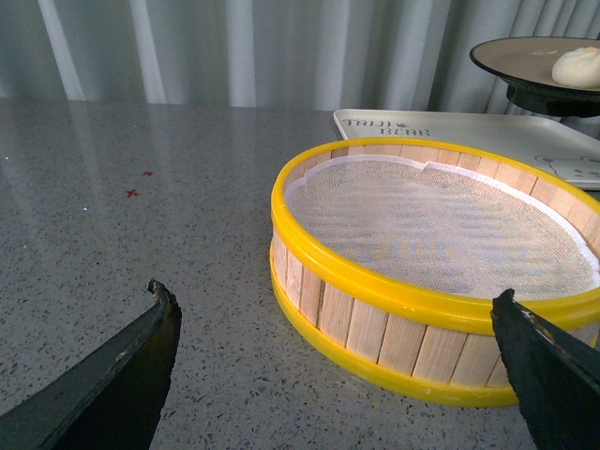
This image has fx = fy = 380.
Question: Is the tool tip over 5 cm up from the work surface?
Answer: Yes.

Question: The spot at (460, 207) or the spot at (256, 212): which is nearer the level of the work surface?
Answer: The spot at (256, 212).

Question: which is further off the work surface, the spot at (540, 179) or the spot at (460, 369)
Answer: The spot at (540, 179).

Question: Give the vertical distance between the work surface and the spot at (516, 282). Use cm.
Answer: 3.0 cm.

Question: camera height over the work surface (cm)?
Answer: 17.7 cm.

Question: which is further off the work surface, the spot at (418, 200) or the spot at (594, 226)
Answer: The spot at (594, 226).

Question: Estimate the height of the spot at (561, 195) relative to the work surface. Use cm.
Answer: 6.0 cm.

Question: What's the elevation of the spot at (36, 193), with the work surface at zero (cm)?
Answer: 0.0 cm.

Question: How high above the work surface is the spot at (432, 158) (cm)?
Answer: 5.6 cm.

